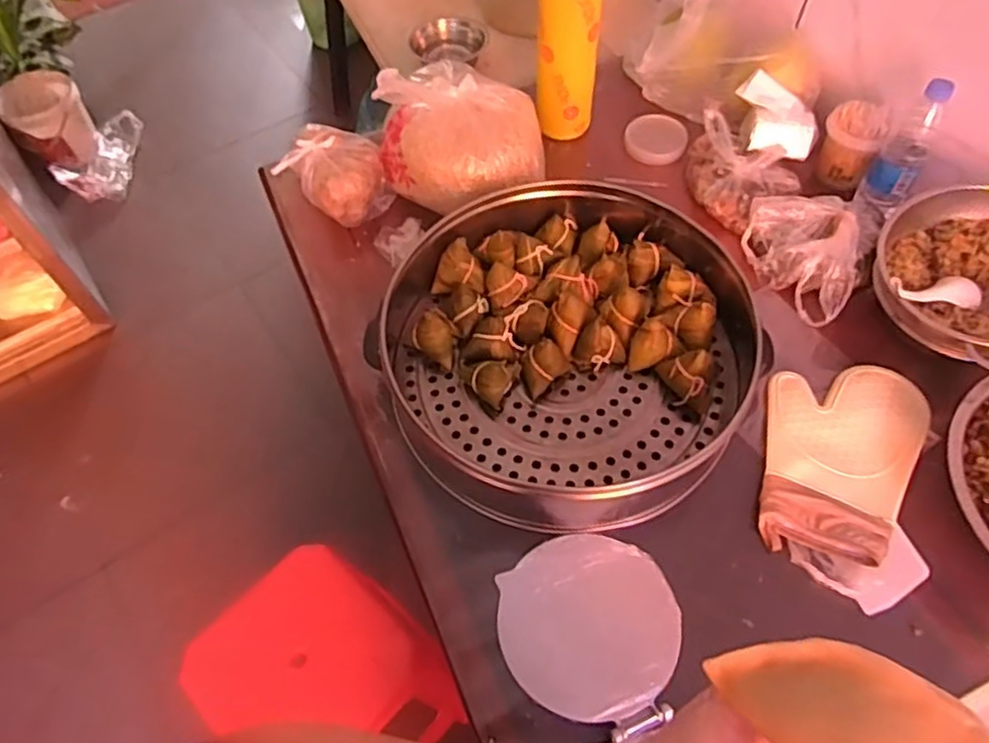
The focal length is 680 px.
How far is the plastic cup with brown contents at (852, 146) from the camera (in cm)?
107.9
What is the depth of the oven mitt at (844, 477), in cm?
84.2
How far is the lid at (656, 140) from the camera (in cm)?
116.8
